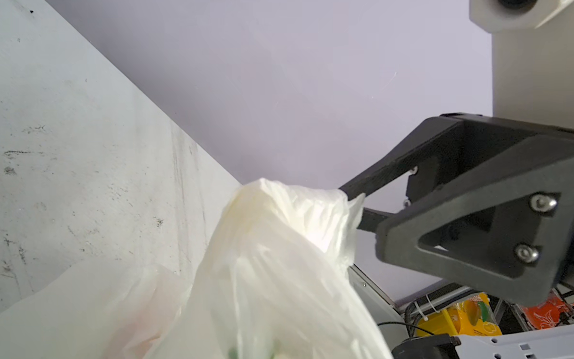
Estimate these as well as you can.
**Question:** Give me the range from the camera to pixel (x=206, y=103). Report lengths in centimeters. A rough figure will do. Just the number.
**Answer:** 55

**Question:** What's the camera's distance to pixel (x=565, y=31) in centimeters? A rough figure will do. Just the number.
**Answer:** 15

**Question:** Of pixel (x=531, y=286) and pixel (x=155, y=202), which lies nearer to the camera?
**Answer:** pixel (x=531, y=286)

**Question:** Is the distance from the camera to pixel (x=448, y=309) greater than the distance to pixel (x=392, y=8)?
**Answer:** yes

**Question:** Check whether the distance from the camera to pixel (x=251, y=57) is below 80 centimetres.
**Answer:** yes

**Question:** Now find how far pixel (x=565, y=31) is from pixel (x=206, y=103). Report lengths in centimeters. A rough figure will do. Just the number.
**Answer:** 48

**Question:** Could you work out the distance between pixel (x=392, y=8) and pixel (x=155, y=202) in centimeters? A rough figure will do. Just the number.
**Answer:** 41

